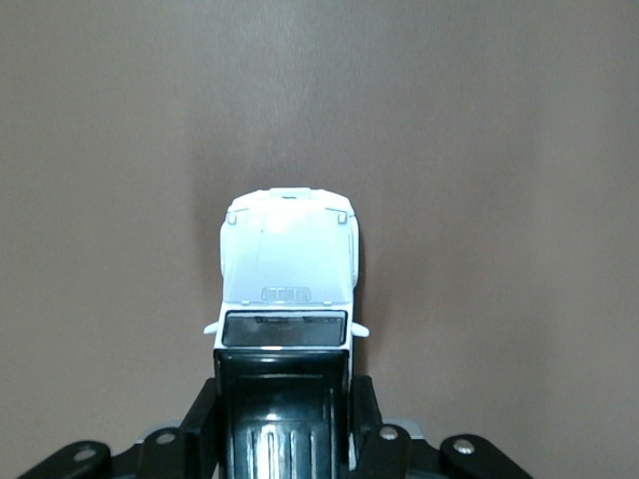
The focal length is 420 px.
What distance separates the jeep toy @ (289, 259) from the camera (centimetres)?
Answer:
Roughly 14.6 centimetres.
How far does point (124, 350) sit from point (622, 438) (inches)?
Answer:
Around 8.6 inches.
